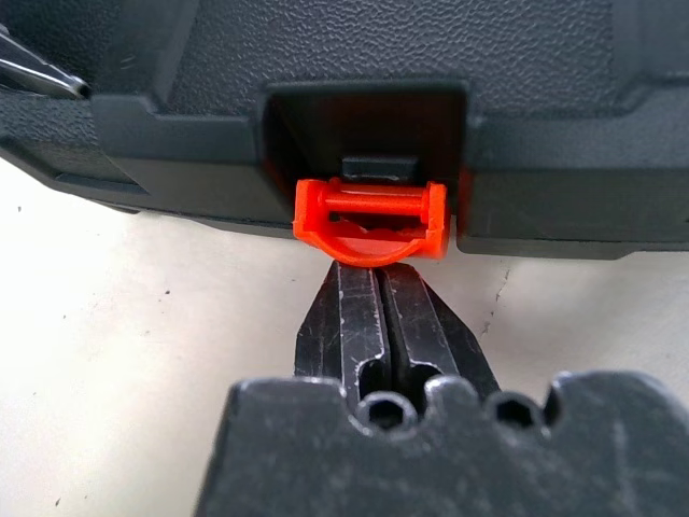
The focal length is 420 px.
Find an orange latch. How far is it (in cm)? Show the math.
Position in the image: (367, 225)
Opposite edges: (294, 220), (448, 226)
Apparent size = √((448 - 294)² + (226 - 220)²) = 154 px
True size ≈ 2.8 cm
Depth = focal length · true size / apparent size = 420 · 2.8 / 154 = 7.6 cm
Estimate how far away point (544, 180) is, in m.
0.061
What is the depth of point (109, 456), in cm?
12.7
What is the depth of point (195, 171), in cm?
7.7
